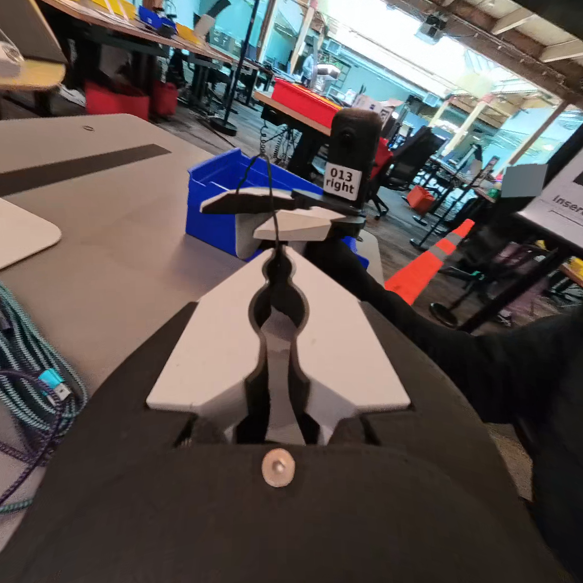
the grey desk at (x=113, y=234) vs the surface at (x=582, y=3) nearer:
grey desk at (x=113, y=234)
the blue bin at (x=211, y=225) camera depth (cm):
40.5
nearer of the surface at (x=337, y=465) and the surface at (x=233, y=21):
surface at (x=337, y=465)
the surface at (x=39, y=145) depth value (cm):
42.8
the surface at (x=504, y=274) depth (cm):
230.5
